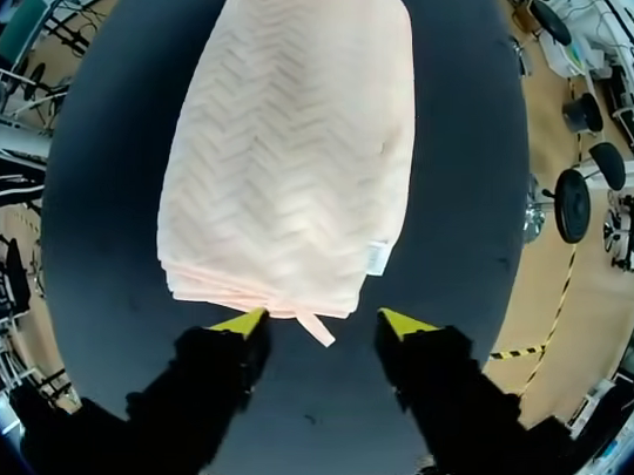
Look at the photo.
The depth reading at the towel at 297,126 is 175 millimeters.
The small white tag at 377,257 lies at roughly 201 millimeters from the camera.
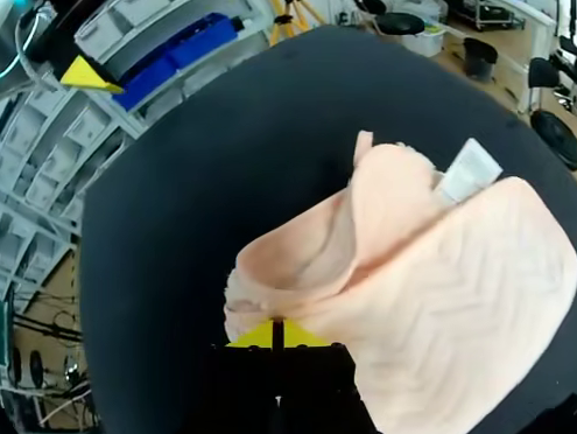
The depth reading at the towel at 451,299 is 149 millimeters.
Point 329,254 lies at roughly 181 millimeters from the camera.
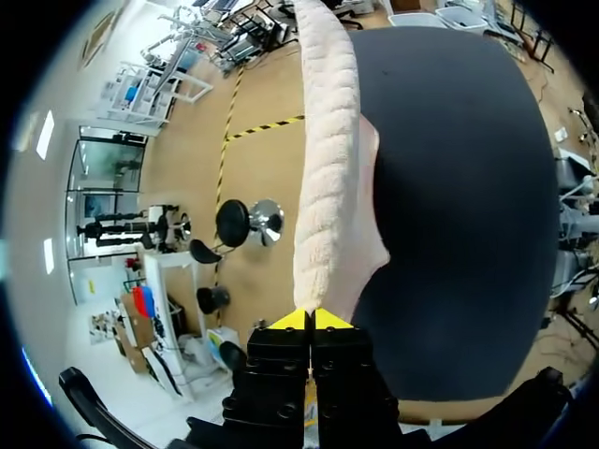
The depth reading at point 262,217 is 1500 millimeters.
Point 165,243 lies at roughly 2115 millimeters from the camera.
